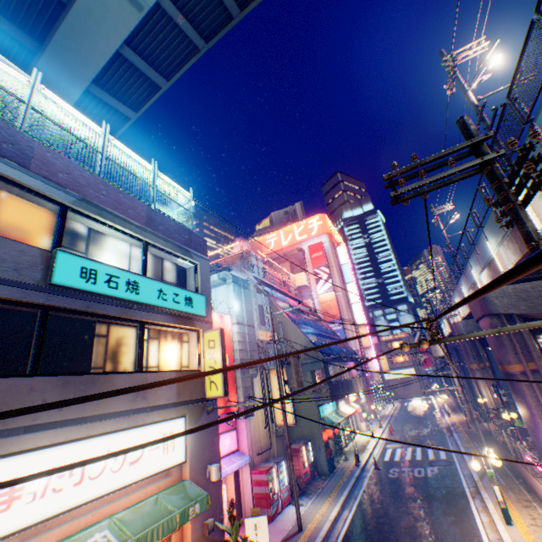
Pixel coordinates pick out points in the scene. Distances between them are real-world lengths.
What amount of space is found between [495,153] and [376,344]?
207ft

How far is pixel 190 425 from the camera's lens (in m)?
9.16

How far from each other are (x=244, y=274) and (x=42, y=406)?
24.6 m

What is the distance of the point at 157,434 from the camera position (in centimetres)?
810

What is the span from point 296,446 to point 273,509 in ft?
14.5

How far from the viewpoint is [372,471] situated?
704 inches

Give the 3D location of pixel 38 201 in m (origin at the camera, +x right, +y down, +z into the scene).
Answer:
(-6.40, -1.92, 7.46)

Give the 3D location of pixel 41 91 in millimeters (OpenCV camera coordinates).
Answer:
(-6807, -5328, 8023)

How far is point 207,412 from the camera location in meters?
9.95

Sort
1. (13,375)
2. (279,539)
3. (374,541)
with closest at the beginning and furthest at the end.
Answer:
(13,375), (374,541), (279,539)

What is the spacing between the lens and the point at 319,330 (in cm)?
2947

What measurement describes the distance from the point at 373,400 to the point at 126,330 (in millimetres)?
40528

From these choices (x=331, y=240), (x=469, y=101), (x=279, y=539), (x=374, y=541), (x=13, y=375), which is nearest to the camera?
(x=13, y=375)

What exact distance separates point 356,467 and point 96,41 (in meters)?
29.4

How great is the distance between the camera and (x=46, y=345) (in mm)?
6766

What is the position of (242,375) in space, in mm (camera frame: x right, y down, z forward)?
(-1565, 5768, 14945)

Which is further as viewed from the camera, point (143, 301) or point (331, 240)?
point (331, 240)

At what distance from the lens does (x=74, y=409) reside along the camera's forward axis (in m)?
6.34

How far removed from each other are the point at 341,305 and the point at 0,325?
40.3 metres

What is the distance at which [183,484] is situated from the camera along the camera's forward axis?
26.9ft

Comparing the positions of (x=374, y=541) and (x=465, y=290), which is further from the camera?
(x=465, y=290)

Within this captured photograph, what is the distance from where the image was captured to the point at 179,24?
1468 centimetres

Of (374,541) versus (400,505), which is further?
(400,505)
